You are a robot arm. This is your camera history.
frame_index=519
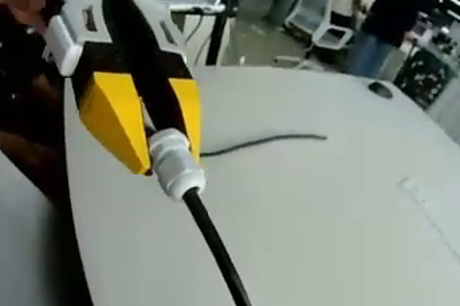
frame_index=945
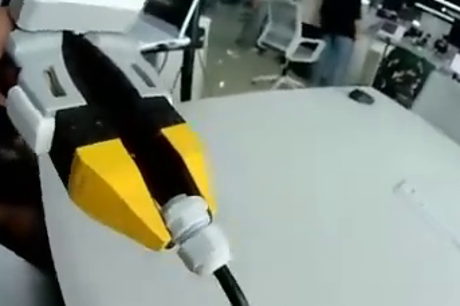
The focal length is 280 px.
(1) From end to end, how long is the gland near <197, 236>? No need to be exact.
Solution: It measures roughly 0.03 meters.
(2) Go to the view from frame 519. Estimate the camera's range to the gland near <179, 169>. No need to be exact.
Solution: That's 0.11 meters.
